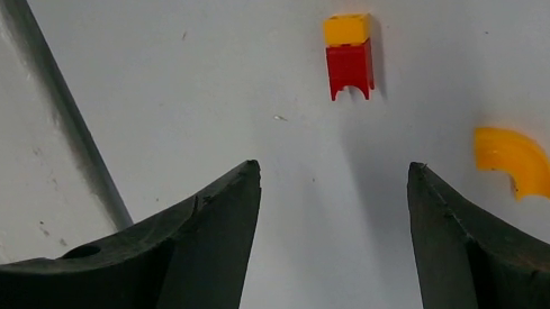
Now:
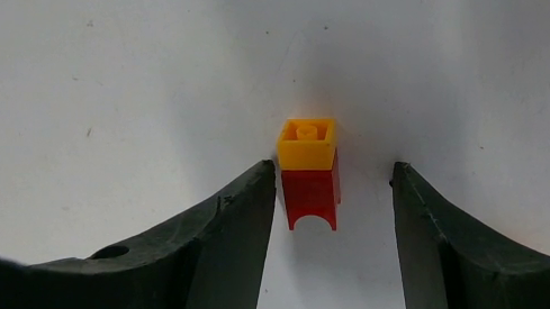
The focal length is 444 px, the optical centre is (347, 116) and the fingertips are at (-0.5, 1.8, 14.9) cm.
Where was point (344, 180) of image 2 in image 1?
[376, 63]
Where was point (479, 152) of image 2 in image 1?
[484, 36]
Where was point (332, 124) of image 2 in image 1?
[365, 12]
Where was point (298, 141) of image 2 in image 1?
[337, 20]
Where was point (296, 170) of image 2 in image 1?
[336, 45]
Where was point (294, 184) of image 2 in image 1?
[334, 60]
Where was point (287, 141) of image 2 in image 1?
[330, 21]
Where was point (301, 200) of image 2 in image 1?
[341, 73]
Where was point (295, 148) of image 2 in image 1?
[335, 24]
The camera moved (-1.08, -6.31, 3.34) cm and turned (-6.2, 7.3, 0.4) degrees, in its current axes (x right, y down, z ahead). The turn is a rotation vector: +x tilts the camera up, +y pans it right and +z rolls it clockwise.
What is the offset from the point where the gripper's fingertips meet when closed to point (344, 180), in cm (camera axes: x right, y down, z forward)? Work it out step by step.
Same point in image 1: (376, 63)
Lens distortion: small
Corrected for the turn = (376, 63) rotated by (6.2, -7.3, -0.4) degrees = (319, 13)
Parallax in y = 13 - 180 = -167 px
Pixels from centre = 13 - 116 = -103 px
Depth = (focal length * move down - pixels from centre * move ahead) / parallax = (444 * (-6.31) - (-103) * 3.34) / (-167) = (-2801.64 - (-344.02)) / (-167) = -2457.62 / (-167) = 14.7 cm
Right of the camera = (x - centre x) * depth / focal length = (344 - 347) * 14.7 / 444 = -0.1 cm
Down from the camera = (y - centre y) * depth / focal length = (180 - 116) * 14.7 / 444 = 2.1 cm
Offset = (right, down, depth) - fingertips = (-0.1, 2.1, 14.7) - (-0.5, 1.8, 14.9) = (0.4, 0.3, -0.2) cm
Would closing now pinch that exact spot? yes
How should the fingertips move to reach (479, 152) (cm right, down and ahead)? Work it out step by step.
Same point in image 1: (484, 36)
Lens distortion: small
Corrected for the turn = (484, 36) rotated by (6.2, -7.3, -0.4) degrees = (426, -12)
Parallax in y = -12 - 152 = -164 px
Pixels from centre = -12 - 116 = -128 px
Depth = (focal length * move down - pixels from centre * move ahead) / parallax = (444 * (-6.31) - (-128) * 3.34) / (-164) = (-2801.64 - (-427.52)) / (-164) = -2374.12 / (-164) = 14.5 cm
Right of the camera = (x - centre x) * depth / focal length = (479 - 347) * 14.5 / 444 = 4.3 cm
Down from the camera = (y - centre y) * depth / focal length = (152 - 116) * 14.5 / 444 = 1.2 cm
Offset = (right, down, depth) - fingertips = (4.3, 1.2, 14.5) - (-0.5, 1.8, 14.9) = (4.8, -0.6, -0.4) cm
Would closing now pinch that exact spot? maybe
